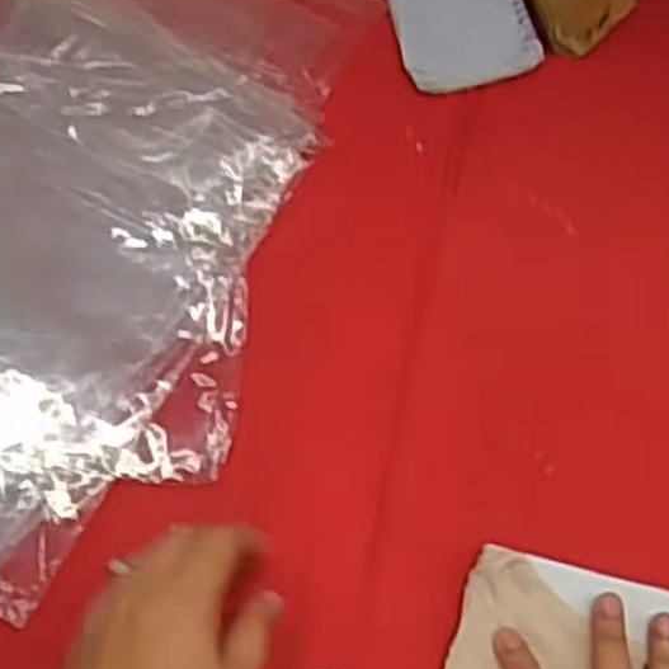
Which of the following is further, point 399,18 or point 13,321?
point 399,18

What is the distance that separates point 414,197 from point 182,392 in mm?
188

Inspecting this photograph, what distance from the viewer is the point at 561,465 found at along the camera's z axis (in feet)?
1.912

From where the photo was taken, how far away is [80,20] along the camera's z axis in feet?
2.259

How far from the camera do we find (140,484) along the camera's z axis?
0.571 meters

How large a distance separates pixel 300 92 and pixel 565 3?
0.173 meters

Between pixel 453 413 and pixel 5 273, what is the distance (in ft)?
0.931

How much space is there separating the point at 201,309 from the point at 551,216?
222 millimetres

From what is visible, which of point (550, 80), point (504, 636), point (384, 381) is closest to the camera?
point (504, 636)

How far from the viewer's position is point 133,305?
613mm

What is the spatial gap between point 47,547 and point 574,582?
0.951ft

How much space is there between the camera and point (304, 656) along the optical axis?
1.774 feet

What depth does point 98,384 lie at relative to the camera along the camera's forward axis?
0.594m

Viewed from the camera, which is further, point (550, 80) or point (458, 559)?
point (550, 80)

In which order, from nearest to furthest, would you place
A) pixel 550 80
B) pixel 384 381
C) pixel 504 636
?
pixel 504 636 → pixel 384 381 → pixel 550 80

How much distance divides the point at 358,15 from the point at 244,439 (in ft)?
0.973

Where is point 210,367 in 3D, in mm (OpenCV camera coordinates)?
(-73, 20, 599)

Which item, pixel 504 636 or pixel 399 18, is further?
pixel 399 18

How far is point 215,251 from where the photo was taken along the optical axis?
24.52 inches

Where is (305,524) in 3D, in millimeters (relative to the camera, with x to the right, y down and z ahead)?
(-16, 107, 564)

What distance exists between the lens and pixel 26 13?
691mm

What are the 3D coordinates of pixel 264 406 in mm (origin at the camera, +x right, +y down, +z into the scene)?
(-41, 43, 590)

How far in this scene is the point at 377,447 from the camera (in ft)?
1.914
